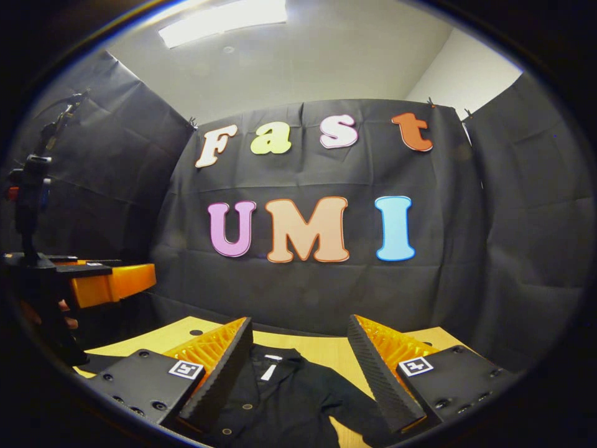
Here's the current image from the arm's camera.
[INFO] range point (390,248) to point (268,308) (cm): 63
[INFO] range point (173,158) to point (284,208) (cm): 84
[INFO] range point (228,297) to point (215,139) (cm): 108
